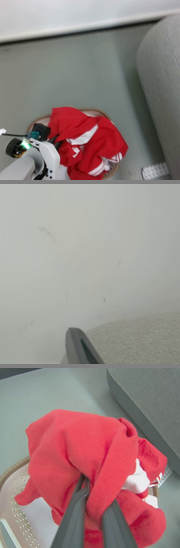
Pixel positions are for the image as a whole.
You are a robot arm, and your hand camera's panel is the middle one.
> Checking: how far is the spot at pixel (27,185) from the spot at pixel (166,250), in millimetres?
341 millimetres or so.
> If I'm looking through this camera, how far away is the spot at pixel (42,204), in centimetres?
54.8 centimetres, roughly.
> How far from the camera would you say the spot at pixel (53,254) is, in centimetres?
It's about 58.9 centimetres away.
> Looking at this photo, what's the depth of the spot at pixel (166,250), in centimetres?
The depth is 66.6 centimetres.
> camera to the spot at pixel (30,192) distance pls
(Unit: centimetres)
I'd estimate 53.5 centimetres.
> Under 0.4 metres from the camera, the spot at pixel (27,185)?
No
